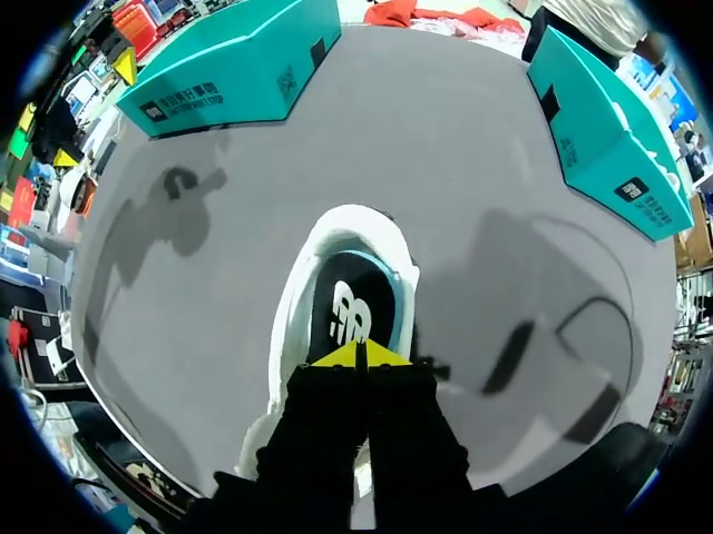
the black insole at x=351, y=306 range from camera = 5.4 in.
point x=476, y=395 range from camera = 7.3 in.
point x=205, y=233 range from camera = 9.5 in.
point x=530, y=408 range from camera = 6.8 in.
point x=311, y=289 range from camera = 5.7 in.
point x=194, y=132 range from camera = 11.3 in.
